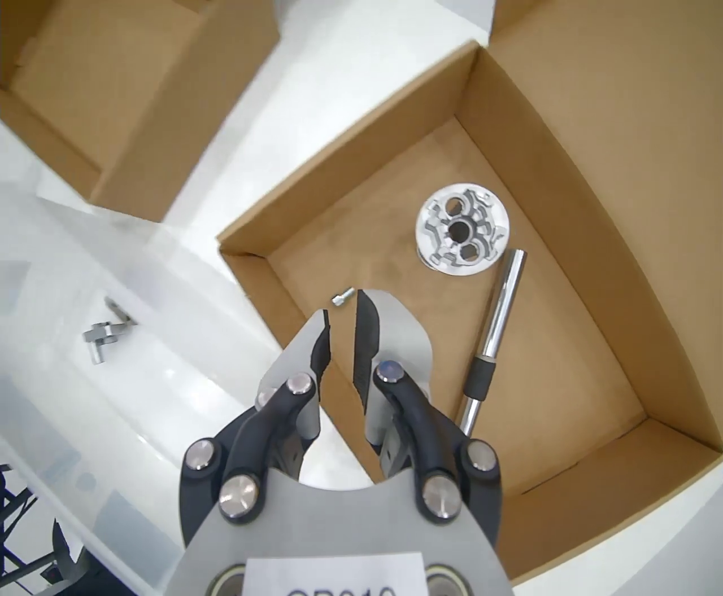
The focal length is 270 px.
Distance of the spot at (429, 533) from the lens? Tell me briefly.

Somewhere near 5.2cm.

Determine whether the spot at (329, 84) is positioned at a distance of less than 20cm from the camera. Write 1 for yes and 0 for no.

0

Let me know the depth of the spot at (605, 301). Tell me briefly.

Close to 18.6cm.

